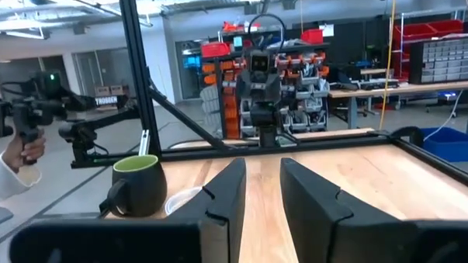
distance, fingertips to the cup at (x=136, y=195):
41.3 centimetres
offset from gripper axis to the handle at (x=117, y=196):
21.9 centimetres to the left, 21.3 centimetres down
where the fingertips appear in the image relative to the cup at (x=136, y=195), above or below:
above
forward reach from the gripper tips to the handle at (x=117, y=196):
26.3 centimetres
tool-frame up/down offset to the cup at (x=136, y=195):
22.7 centimetres down
